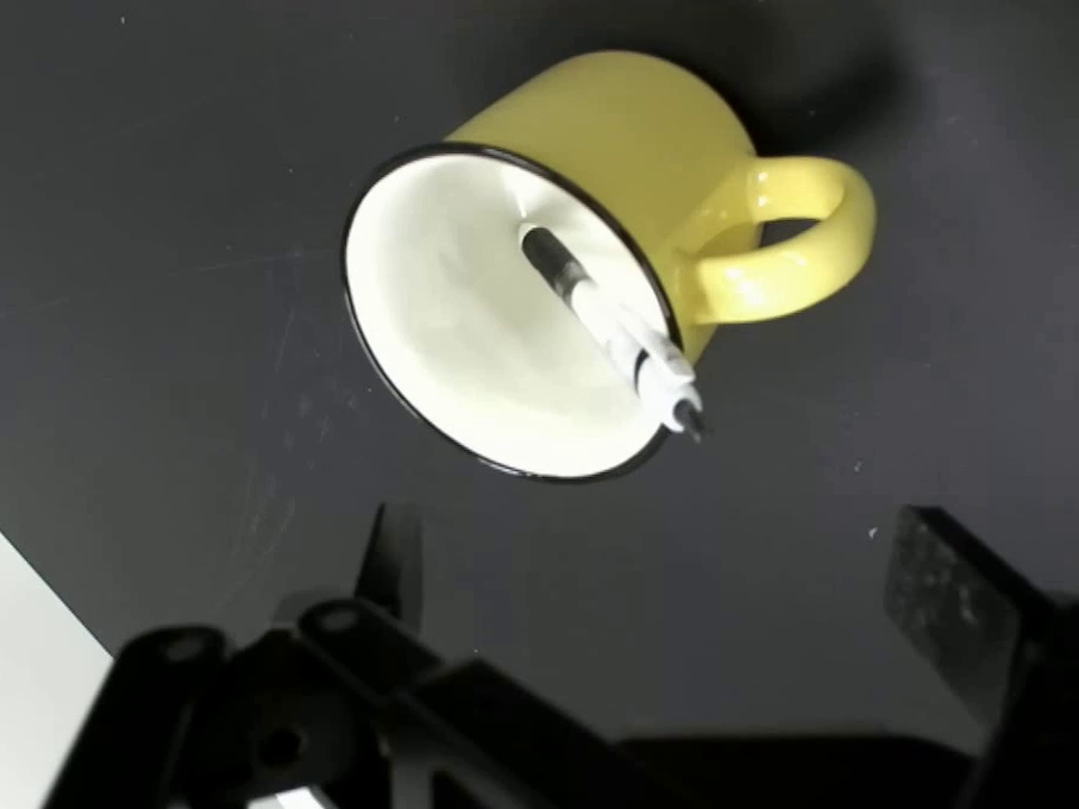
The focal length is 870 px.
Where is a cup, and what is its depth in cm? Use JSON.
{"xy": [606, 156], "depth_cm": 19.1}
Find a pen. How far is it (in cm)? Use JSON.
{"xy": [648, 361], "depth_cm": 18.5}
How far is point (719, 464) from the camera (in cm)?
32.5
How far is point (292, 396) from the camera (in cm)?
43.8
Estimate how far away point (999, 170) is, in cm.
21.9
